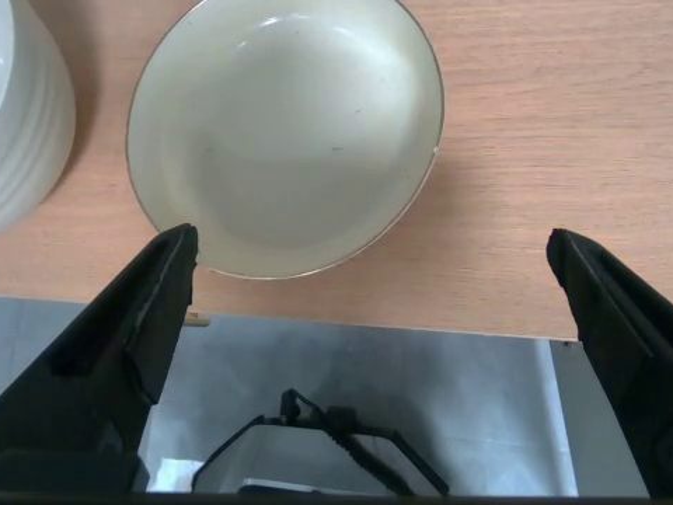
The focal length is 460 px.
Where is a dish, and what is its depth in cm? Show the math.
Position in the image: (288, 133)
Opposite edges: (126, 140), (439, 140)
Apparent size = 439 - 126 = 313 px
Physical size ~ 14.5 cm
Distance = focal length * physical size / apparent size = 460 * 14.5 / 313 = 21.3 cm
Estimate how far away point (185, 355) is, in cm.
102.3
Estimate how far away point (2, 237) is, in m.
0.25
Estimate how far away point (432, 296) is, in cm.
19.8
